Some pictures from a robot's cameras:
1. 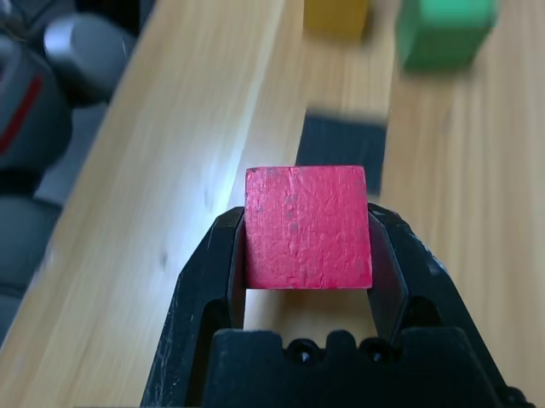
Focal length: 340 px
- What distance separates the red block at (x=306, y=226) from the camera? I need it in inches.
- approx. 4.4 inches
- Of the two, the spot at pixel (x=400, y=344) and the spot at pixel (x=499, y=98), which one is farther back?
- the spot at pixel (x=499, y=98)
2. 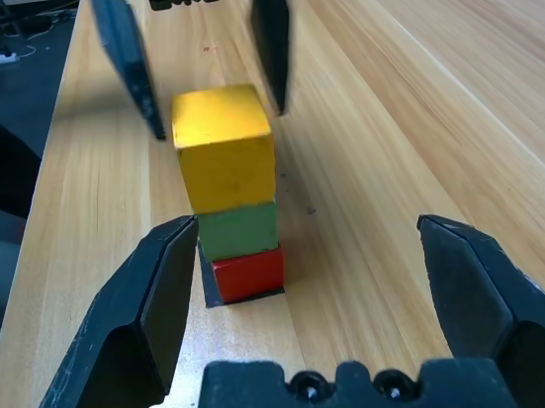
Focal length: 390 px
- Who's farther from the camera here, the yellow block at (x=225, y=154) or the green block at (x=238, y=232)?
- the green block
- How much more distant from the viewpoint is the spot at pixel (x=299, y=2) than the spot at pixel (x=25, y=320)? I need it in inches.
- approx. 12.3 inches
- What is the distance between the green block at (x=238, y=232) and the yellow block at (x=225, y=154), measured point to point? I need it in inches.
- approx. 2.0 inches
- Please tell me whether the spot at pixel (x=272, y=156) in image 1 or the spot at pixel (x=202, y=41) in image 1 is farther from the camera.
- the spot at pixel (x=202, y=41) in image 1
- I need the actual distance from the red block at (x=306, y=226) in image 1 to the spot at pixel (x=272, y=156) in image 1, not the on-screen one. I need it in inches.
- approx. 3.5 inches
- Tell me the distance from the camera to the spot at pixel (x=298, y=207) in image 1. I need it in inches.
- approx. 4.5 inches
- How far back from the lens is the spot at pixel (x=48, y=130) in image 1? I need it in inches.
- approx. 14.2 inches
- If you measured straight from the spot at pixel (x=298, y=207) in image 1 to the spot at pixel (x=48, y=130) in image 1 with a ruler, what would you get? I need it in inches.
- approx. 14.1 inches
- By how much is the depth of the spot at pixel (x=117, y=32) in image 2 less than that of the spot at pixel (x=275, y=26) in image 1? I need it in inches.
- 2.7 inches
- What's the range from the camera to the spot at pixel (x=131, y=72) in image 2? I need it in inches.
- approx. 6.3 inches
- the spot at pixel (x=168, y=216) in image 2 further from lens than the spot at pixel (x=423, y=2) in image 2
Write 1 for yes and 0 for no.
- 0
